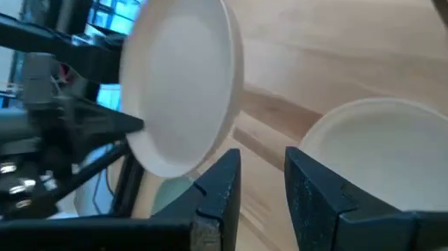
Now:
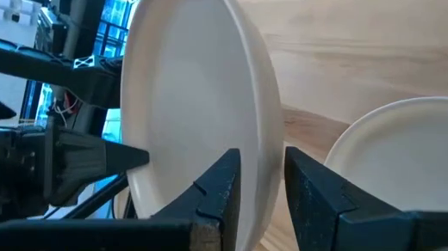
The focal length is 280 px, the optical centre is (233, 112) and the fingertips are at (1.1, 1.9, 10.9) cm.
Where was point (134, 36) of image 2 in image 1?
[137, 28]
